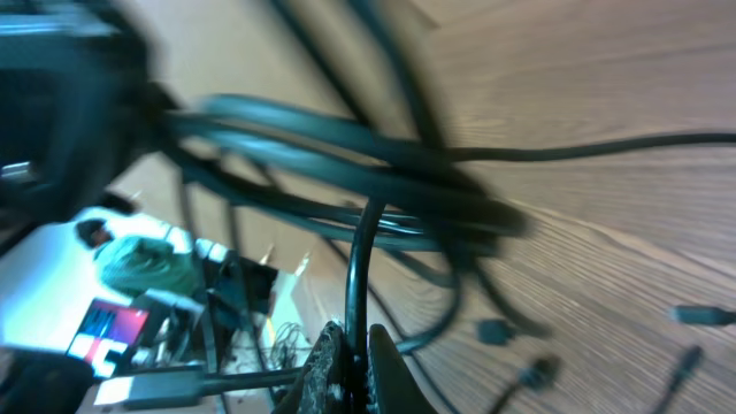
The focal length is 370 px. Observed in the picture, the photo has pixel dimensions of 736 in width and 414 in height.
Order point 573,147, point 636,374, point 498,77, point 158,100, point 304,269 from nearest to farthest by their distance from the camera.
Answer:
point 158,100, point 636,374, point 573,147, point 498,77, point 304,269

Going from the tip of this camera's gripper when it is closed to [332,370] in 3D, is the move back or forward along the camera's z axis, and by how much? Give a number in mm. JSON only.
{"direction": "back", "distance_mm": 27}

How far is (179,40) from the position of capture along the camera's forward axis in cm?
80.0

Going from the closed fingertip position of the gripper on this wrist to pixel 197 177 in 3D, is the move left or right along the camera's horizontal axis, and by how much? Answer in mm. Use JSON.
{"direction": "left", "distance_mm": 50}

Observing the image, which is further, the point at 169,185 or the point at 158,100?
the point at 169,185

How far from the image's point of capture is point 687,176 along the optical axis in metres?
0.341

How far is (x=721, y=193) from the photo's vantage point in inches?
12.36

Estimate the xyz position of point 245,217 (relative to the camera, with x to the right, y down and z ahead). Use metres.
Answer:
(-0.298, 0.032, 0.931)

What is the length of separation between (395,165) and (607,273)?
1.210ft

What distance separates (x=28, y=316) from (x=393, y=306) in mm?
3809

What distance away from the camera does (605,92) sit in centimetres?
45.2

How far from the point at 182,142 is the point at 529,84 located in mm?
584

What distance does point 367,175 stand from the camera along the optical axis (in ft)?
0.275

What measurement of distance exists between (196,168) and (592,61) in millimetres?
546

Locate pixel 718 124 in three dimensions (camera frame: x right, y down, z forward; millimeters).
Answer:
(323, -73, 338)

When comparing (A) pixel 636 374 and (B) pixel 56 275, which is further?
(B) pixel 56 275

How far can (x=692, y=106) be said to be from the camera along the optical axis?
1.190ft

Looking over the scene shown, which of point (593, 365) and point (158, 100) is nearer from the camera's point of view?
point (158, 100)

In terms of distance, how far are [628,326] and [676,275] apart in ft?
0.193

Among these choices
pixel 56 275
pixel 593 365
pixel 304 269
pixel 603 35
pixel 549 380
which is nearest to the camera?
pixel 593 365

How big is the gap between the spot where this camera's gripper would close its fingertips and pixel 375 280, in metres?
0.614

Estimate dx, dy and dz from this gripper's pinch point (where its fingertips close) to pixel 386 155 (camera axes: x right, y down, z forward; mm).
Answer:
(5, -46, -11)

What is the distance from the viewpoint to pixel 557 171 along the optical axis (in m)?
0.462

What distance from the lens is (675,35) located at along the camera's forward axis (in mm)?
409

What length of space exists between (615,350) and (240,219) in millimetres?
807

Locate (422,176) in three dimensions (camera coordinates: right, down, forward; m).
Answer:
(0.013, -0.006, 0.085)

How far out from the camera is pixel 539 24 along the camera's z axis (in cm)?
61.3
